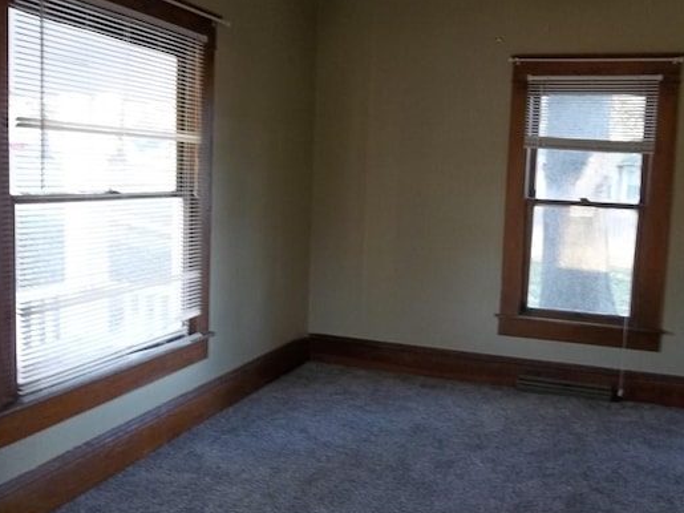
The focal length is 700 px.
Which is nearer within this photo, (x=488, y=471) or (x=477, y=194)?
(x=488, y=471)

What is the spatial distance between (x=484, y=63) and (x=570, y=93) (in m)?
0.58

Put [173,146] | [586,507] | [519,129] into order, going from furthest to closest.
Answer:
[519,129] → [173,146] → [586,507]

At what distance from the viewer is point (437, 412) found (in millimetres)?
3991

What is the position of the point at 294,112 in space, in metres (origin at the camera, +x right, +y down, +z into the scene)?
(-0.31, -0.93, 4.54)

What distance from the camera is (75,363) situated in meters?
2.89

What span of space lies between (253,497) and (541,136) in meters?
2.74

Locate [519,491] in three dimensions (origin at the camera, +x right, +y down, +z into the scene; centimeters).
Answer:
(77, 101, 303)

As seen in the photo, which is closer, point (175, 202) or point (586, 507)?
point (586, 507)

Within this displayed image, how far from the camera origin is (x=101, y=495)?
2.91 m

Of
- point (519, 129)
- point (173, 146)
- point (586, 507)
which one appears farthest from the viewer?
point (519, 129)

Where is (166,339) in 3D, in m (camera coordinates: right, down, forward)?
(-0.86, 0.41, 3.48)

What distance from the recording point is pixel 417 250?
4703 millimetres

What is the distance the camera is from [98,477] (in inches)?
118

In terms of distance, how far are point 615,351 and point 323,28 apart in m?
2.85

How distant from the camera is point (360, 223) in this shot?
483 centimetres

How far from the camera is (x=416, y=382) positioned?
457cm

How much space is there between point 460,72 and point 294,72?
1.07 meters

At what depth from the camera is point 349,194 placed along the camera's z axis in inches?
190

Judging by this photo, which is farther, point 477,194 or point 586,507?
point 477,194

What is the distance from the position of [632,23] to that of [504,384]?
2354 millimetres

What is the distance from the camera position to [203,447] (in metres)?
3.40

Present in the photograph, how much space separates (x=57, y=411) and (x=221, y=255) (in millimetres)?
1300
